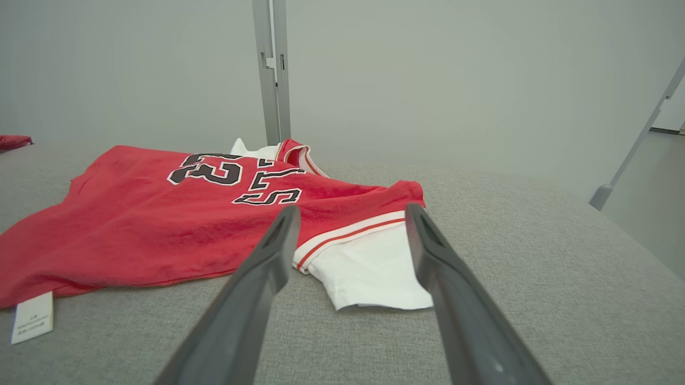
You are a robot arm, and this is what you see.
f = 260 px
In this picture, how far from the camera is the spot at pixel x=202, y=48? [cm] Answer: 67 cm
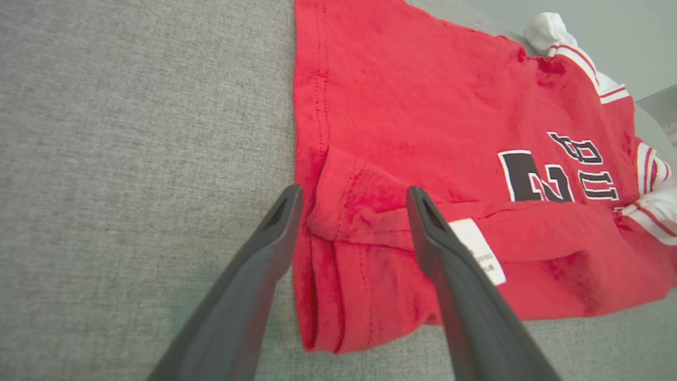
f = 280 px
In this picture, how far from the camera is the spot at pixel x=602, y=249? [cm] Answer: 16 cm
